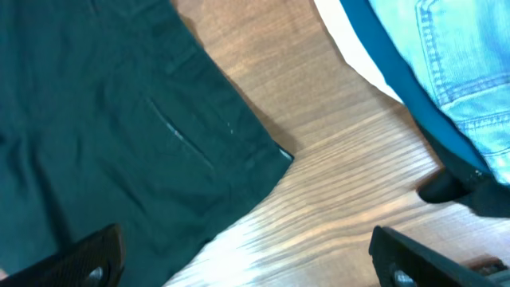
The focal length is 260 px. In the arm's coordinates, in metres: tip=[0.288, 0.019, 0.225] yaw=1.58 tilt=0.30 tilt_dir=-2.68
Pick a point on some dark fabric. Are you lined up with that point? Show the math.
Dark fabric: pixel (139, 148)
Spot straight below the gripper: (278, 140)
Gap right in the image ~ -0.193 m
Gap up in the image ~ -0.018 m
Image right, in the arm's axes = (cos(yaw), sin(yaw)) = (cos(1.58), sin(1.58)) = (-0.009, 1.000)
Image up, in the arm's axes = (-sin(yaw), cos(yaw)) = (-1.000, -0.009)
Move = gap right * image right + gap up * image up = -0.193 * (-0.009, 1.000) + (-0.018) * (-1.000, -0.009) = (0.020, -0.193) m
New position = tip + move = (0.288, 0.019) + (0.020, -0.193) = (0.308, -0.174) m
Distance to move = sqrt(0.020**2 + (-0.193)**2) = 0.194 m
Lined up (within 0.02 m)? 0.194 >= 0.02, so no
